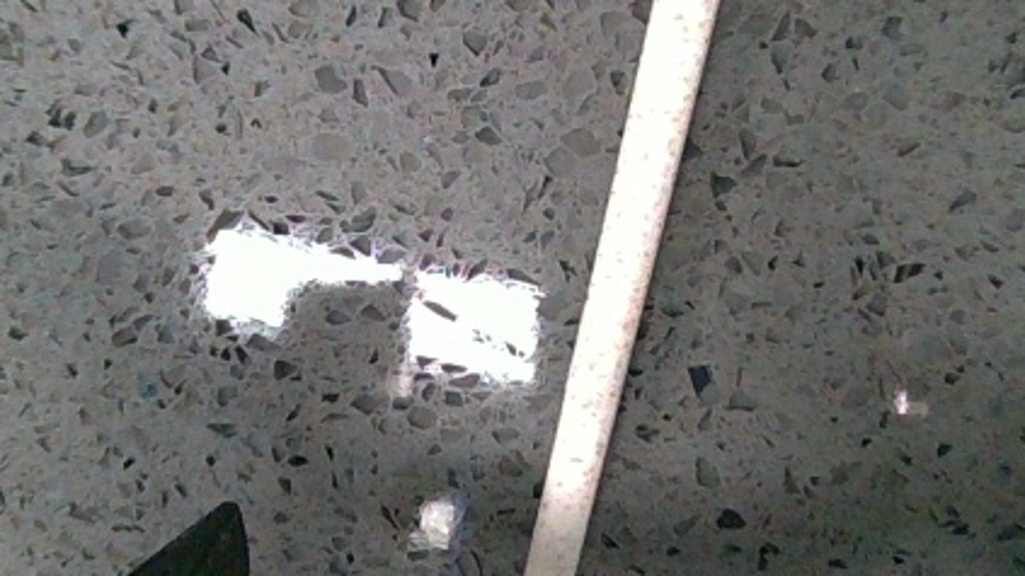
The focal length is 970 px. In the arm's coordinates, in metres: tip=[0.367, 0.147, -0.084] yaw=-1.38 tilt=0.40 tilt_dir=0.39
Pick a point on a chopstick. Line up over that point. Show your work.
Chopstick: at (621, 303)
Going straight down, the gripper lands at: (624, 499)
Gap right in the picture ≈ -0.001 m
Gap up in the picture ≈ 0.023 m
Picture right, in the arm's axes = (cos(yaw), sin(yaw)) = (cos(-1.38), sin(-1.38)) = (0.190, -0.982)
Picture up, in the arm's axes = (-sin(yaw), cos(yaw)) = (0.982, 0.190)
Move = gap right · picture right + gap up · picture up = -0.001 · (0.190, -0.982) + 0.023 · (0.982, 0.190) = (0.022, 0.005) m
New position = tip + move = (0.367, 0.147) + (0.022, 0.005) = (0.389, 0.152) m
Distance to move = √(0.022² + 0.005²) = 0.023 m
Lined up before moving (within 0.02 m)? 0.023 ≥ 0.02, so no
